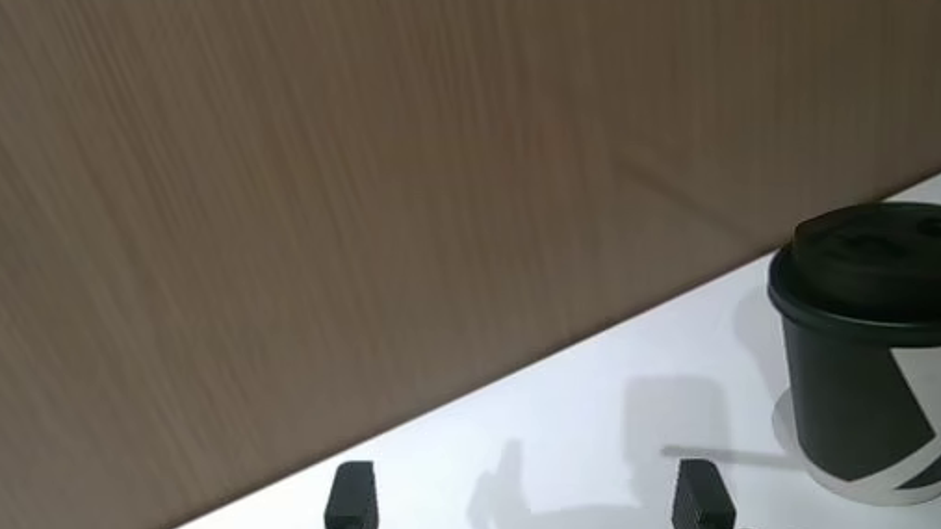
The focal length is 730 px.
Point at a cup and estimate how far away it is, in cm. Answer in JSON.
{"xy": [899, 297], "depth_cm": 24.7}
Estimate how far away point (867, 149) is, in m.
0.513
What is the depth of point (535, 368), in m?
0.439
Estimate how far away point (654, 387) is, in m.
0.397
